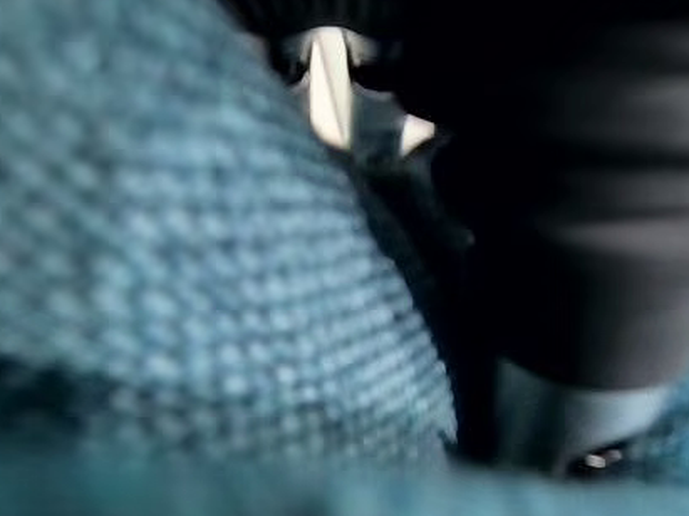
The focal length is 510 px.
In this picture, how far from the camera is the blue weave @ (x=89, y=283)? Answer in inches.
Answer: approx. 1.9 inches
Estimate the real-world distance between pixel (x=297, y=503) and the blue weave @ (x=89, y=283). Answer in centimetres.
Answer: approx. 3.0 centimetres
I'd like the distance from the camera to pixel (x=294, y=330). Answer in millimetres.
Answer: approx. 52 millimetres
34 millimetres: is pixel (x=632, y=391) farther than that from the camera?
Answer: yes
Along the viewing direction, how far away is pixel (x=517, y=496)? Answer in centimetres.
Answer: approx. 3.8 centimetres
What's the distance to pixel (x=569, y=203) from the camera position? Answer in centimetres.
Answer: approx. 6.7 centimetres
